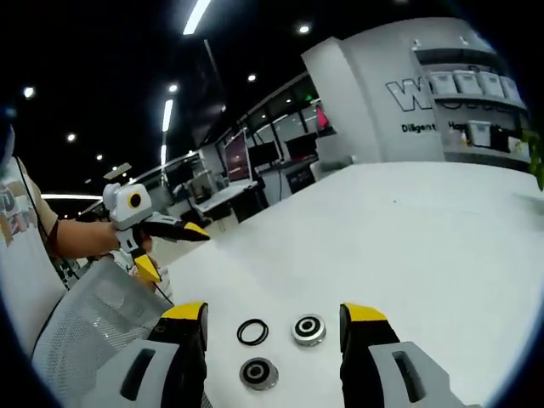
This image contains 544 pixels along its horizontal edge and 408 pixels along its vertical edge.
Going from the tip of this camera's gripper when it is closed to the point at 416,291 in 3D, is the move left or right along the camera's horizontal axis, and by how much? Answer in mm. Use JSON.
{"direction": "right", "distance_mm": 194}

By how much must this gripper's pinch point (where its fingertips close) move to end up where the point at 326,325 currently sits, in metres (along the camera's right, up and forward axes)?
(0.064, -0.082, 0.068)

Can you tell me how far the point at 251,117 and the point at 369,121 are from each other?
130.71 inches

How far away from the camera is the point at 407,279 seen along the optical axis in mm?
202

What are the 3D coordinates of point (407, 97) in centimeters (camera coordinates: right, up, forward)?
(161.5, 142.4, 136.5)

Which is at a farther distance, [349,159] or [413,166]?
[349,159]

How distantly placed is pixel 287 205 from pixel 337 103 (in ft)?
6.852

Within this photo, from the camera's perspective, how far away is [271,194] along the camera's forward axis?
2.276m

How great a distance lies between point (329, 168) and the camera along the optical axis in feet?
7.021

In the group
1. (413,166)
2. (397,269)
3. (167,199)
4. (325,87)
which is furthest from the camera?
(167,199)

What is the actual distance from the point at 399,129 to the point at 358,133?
574mm

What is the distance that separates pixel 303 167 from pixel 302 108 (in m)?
1.858

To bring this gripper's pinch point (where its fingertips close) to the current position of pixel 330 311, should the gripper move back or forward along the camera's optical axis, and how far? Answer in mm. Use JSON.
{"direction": "forward", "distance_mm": 88}

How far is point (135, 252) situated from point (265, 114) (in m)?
4.438

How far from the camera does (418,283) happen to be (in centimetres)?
18.4

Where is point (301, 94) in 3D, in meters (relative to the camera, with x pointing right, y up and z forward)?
(0.536, 2.388, 2.974)

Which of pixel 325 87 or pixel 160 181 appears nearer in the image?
pixel 325 87

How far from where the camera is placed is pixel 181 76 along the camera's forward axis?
161.5 cm

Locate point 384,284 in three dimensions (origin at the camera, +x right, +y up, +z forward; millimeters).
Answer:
(164, -104, 216)

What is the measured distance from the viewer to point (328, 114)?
2.173m

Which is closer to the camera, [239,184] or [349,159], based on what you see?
[239,184]

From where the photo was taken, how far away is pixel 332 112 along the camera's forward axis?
83.04 inches

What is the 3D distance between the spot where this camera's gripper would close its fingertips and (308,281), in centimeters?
17.6

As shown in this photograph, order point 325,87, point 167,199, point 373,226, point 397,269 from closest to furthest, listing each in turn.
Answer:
point 397,269 < point 373,226 < point 325,87 < point 167,199

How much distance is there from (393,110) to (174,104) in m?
3.285

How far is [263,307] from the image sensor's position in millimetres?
260

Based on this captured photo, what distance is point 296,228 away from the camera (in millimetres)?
497
